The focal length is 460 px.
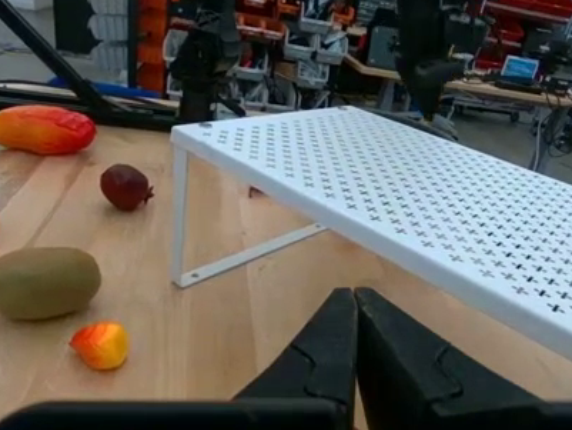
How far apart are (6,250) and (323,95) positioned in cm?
217.4

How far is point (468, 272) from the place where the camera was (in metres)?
0.208

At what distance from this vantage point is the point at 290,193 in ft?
0.871

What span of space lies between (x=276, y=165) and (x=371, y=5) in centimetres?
241.6

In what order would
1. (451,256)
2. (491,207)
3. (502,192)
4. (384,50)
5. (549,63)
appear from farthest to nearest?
1. (549,63)
2. (384,50)
3. (502,192)
4. (491,207)
5. (451,256)

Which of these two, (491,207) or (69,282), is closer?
(491,207)

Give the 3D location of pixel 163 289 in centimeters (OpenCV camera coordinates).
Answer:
(-10.1, 6.1, 38.5)

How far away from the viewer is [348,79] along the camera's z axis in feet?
8.251

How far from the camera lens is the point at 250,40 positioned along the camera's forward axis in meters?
2.252

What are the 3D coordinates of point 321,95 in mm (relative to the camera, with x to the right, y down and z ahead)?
(189, -624, 2425)

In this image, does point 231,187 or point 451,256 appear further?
point 231,187

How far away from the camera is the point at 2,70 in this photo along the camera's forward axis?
346.9 centimetres

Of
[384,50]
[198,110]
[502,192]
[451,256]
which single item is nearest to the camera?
[451,256]

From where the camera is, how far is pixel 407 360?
0.220ft

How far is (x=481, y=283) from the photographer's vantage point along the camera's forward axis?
201 mm

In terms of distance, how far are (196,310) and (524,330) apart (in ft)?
0.811

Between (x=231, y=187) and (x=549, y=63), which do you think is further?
(x=549, y=63)

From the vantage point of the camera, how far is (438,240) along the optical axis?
23.2cm

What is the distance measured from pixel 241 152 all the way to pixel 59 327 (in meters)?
0.179

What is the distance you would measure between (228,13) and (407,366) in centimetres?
69.4

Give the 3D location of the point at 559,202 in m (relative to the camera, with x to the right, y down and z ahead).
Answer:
(0.189, -0.009, 0.310)

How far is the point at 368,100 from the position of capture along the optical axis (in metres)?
2.608

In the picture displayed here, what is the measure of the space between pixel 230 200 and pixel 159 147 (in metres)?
0.181
